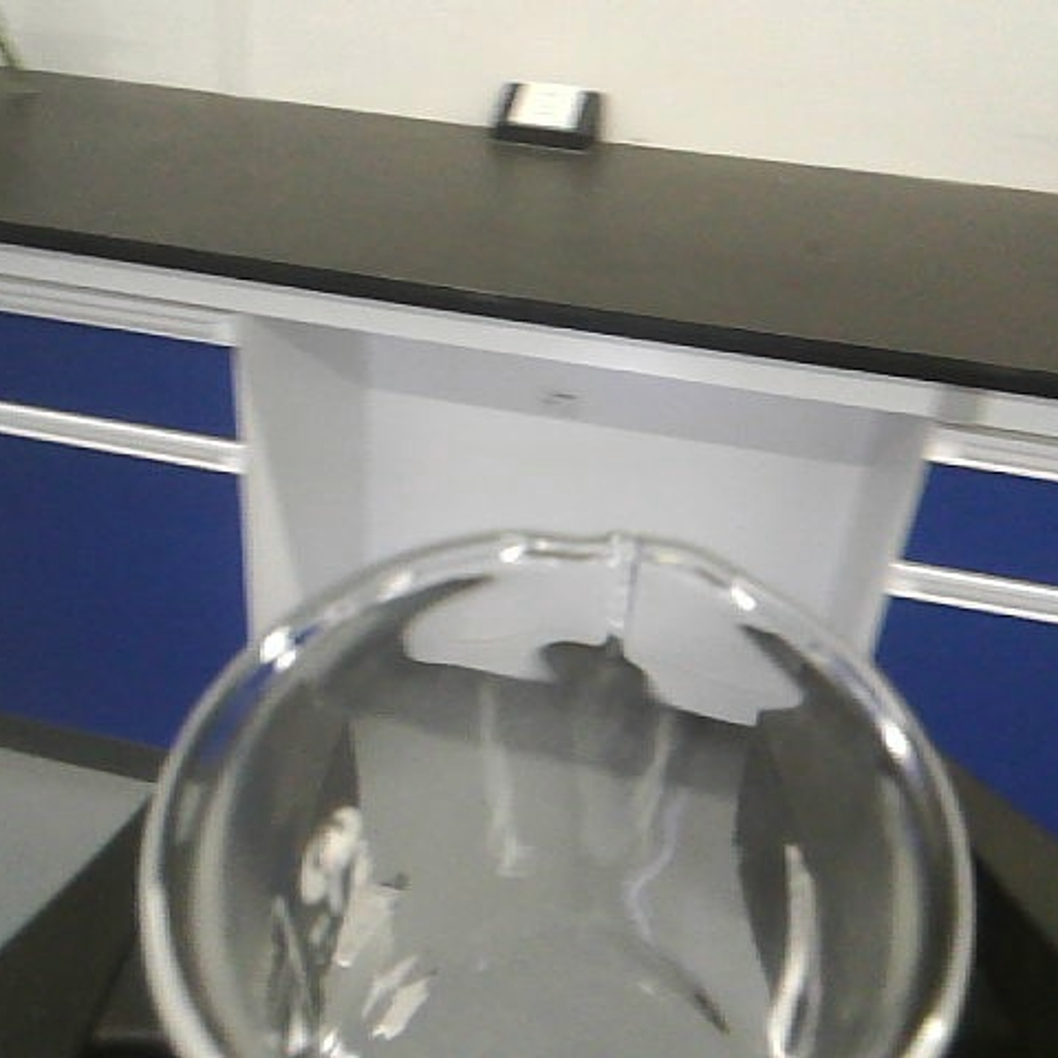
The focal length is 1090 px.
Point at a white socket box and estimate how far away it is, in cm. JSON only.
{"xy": [549, 113], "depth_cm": 156.8}
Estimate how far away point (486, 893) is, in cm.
10.5
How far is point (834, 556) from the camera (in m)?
1.449
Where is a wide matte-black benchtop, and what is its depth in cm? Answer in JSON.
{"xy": [730, 232], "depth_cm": 122.6}
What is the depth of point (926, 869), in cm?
8.7
